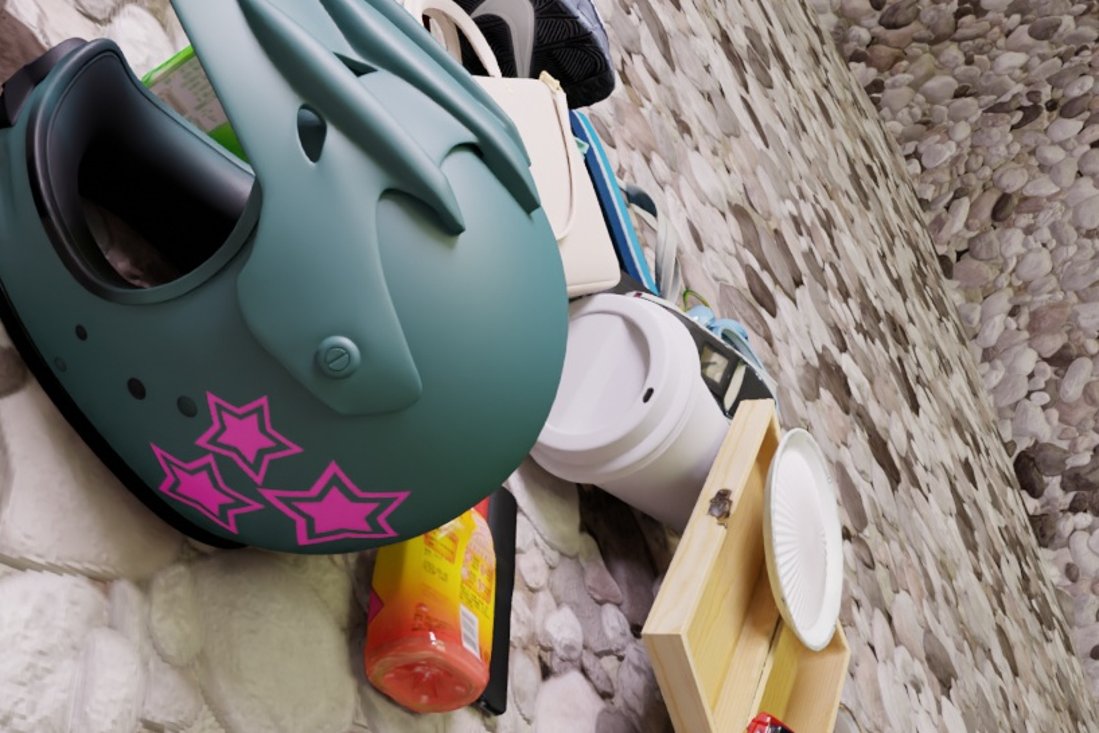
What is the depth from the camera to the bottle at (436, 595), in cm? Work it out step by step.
Opposite edges: (461, 514), (448, 712)
Real size parallel to the image plane ≈ 10.2 cm
Size in the image = √((461 - 448)² + (712 - 514)²) = 198 px
Focal length ≈ 1230 px
Distance = focal length · real size / size in the image = 1230 · 10.2 / 198 = 63.4 cm
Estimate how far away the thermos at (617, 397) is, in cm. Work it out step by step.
Opposite edges: (657, 303), (576, 483)
Real size parallel to the image plane ≈ 14.1 cm
Size in the image = √((657 - 576)² + (483 - 303)²) = 197 px
Distance = focal length · real size / size in the image = 1230 · 14.1 / 197 = 88.0 cm
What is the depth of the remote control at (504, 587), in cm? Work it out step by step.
Opposite edges: (502, 486), (494, 716)
Real size parallel to the image plane ≈ 13.0 cm
Size in the image = √((502 - 494)² + (716 - 486)²) = 230 px
Distance = focal length · real size / size in the image = 1230 · 13.0 / 230 = 69.5 cm
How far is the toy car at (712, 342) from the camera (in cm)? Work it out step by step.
Opposite edges: (628, 277), (743, 401)
Real size parallel to the image plane ≈ 13.1 cm
Size in the image = √((743 - 628)² + (401 - 277)²) = 169 px
Distance = focal length · real size / size in the image = 1230 · 13.1 / 169 = 95.3 cm
